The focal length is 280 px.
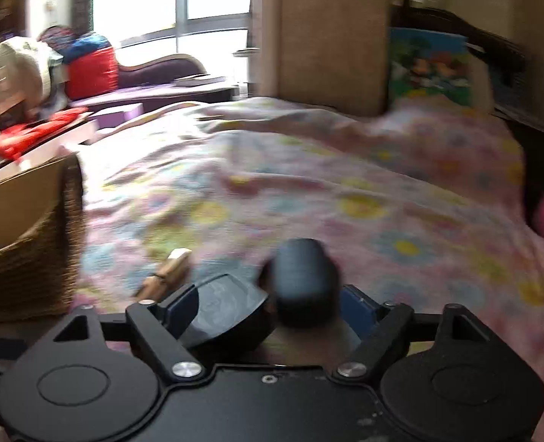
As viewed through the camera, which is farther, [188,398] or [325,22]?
[325,22]

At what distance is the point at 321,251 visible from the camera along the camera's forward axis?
8.89 inches

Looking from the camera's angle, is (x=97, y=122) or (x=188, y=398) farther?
(x=97, y=122)

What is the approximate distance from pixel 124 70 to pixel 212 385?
232.7 centimetres

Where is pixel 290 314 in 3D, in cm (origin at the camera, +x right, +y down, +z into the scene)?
(1.3, 6.4, 18.4)

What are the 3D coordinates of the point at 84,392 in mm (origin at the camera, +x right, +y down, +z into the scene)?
(-39, 36, 41)

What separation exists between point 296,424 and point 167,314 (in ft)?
0.225

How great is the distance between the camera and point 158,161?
1.579ft

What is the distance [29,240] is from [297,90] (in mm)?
835

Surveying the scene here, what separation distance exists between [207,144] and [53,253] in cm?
37.7

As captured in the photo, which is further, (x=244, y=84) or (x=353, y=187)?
(x=244, y=84)

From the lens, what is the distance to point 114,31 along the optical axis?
5.790 feet

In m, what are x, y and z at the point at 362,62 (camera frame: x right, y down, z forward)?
(0.262, -0.457, 0.695)

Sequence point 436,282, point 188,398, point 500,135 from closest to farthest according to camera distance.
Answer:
point 188,398
point 436,282
point 500,135

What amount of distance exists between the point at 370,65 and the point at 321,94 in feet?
0.592

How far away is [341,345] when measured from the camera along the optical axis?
19.1cm

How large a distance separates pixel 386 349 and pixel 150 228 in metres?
0.308

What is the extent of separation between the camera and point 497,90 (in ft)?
2.229

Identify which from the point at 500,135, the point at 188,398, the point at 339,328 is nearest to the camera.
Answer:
the point at 188,398

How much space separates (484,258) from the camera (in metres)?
0.253

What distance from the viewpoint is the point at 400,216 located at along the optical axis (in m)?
0.310

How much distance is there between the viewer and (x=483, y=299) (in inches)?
8.14

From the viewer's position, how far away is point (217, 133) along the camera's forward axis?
56.9cm
